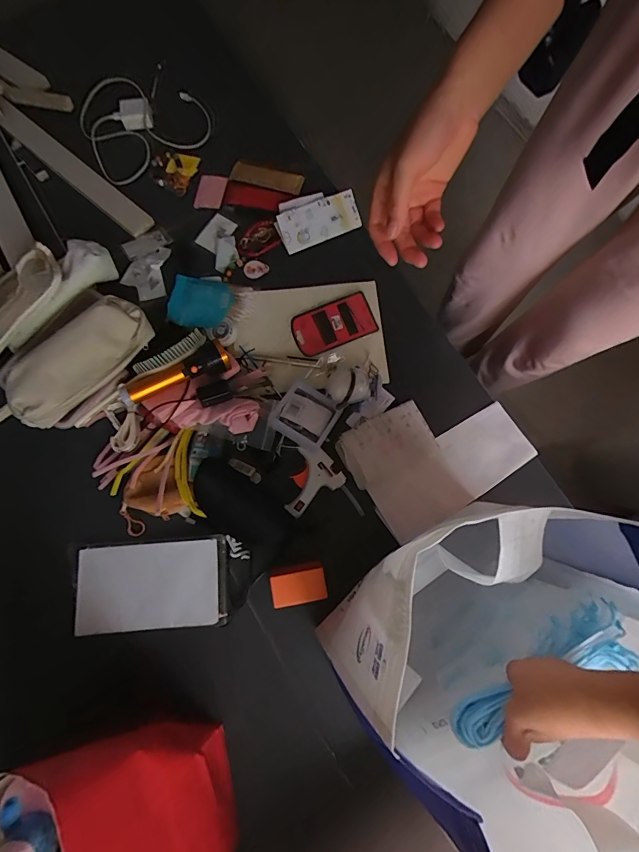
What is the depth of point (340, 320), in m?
0.700
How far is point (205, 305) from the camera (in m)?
0.675
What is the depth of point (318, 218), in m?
0.742
